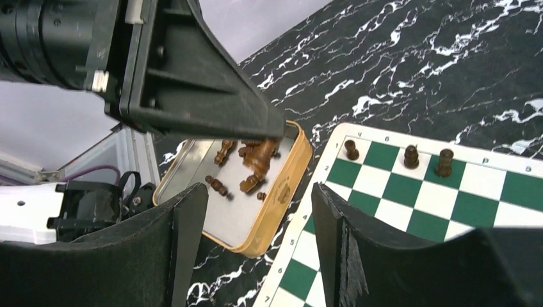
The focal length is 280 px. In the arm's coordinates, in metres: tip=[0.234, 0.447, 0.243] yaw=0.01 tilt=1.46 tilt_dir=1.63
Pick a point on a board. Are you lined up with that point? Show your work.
Board: pixel (434, 206)
Where the gripper would land if lowered vertically: (338, 267)
Gap right in the picture ~ 0.117 m
Gap up in the picture ~ 0.054 m
Picture right, in the arm's axes = (cos(yaw), sin(yaw)) = (cos(0.01), sin(0.01)) = (1.000, 0.010)
Picture up, in the arm's axes = (-sin(yaw), cos(yaw)) = (-0.010, 1.000)
Move = gap right * picture right + gap up * picture up = 0.117 * (1.000, 0.010) + 0.054 * (-0.010, 1.000) = (0.116, 0.055) m
Target = tip + move = (0.234, 0.447) + (0.116, 0.055) = (0.350, 0.502) m
Length of the move = sqrt(0.116**2 + 0.055**2) = 0.128 m
Lined up (within 0.02 m)? 0.128 >= 0.02, so no
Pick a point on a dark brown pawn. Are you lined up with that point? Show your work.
Dark brown pawn: pixel (412, 153)
Where the gripper would land if lowered vertically: (338, 267)
Gap right in the picture ~ 0.107 m
Gap up in the picture ~ 0.106 m
Picture right, in the arm's axes = (cos(yaw), sin(yaw)) = (cos(0.01), sin(0.01)) = (1.000, 0.010)
Picture up, in the arm's axes = (-sin(yaw), cos(yaw)) = (-0.010, 1.000)
Move = gap right * picture right + gap up * picture up = 0.107 * (1.000, 0.010) + 0.106 * (-0.010, 1.000) = (0.106, 0.107) m
Target = tip + move = (0.234, 0.447) + (0.106, 0.107) = (0.340, 0.554) m
Length of the move = sqrt(0.106**2 + 0.107**2) = 0.151 m
Lined up (within 0.02 m)? 0.151 >= 0.02, so no
